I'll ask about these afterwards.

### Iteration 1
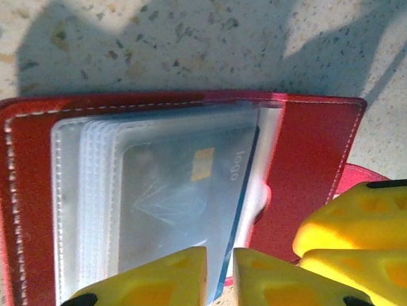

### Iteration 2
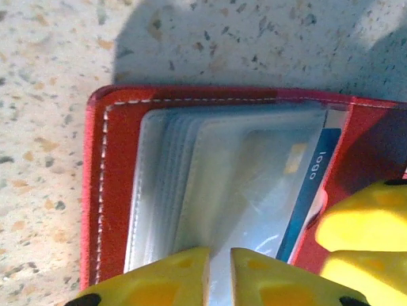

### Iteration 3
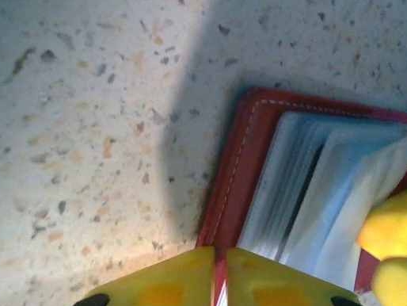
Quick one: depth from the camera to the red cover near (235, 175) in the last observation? It's roughly 3.3 inches from the lens.
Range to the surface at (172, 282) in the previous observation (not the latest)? It's roughly 2.7 inches from the lens.
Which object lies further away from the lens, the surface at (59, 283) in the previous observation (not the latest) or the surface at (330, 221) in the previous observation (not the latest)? The surface at (330, 221) in the previous observation (not the latest) is the farther one.
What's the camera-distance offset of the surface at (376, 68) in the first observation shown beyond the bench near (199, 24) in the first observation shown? Approximately 3.8 inches.
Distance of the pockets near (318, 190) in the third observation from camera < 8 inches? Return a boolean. True
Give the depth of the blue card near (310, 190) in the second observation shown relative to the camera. I'd say 4.7 inches.
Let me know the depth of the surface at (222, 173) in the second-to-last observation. Roughly 3.2 inches.
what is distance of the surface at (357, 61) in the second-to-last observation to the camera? Maybe 4.8 inches.
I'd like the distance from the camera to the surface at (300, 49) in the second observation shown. Roughly 3.9 inches.
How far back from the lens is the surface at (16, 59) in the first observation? Close to 2.6 inches.
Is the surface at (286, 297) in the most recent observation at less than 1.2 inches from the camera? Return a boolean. False
